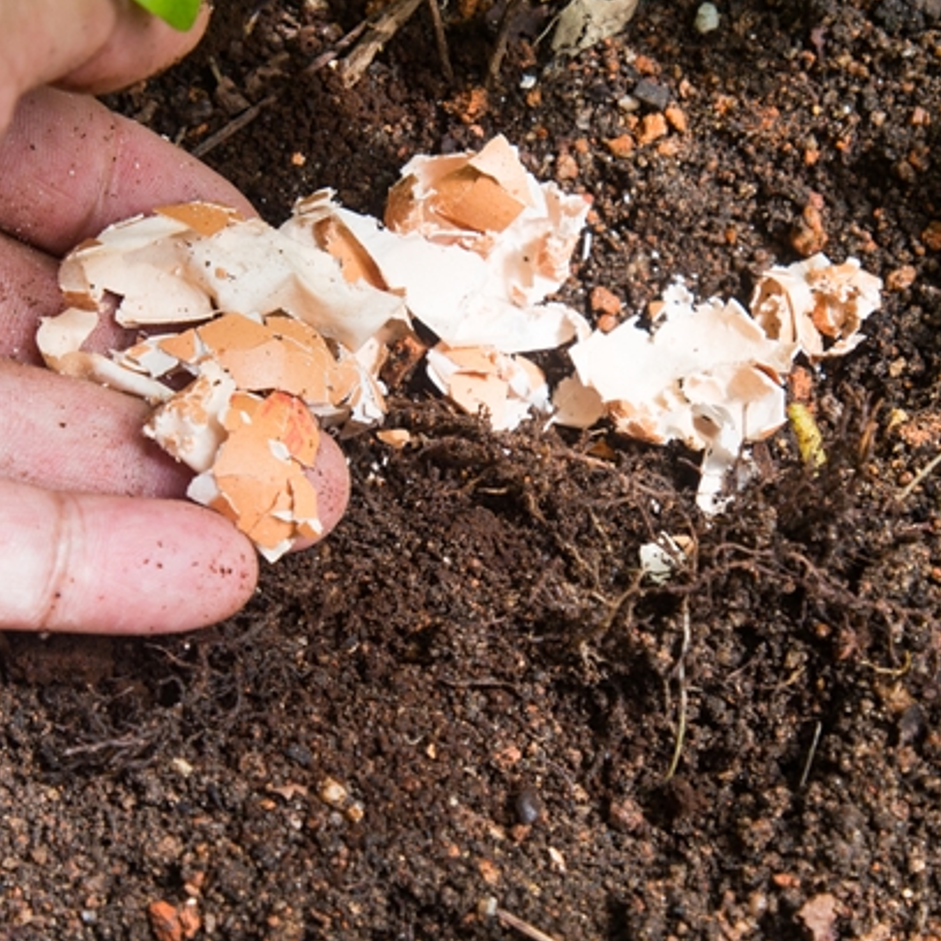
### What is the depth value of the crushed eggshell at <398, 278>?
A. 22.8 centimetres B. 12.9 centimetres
A.

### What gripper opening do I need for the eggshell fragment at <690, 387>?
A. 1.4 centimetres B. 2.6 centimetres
B.

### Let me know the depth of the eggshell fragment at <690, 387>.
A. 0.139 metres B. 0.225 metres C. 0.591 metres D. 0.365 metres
B.

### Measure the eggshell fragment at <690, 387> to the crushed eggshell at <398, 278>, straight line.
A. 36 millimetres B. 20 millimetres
A.

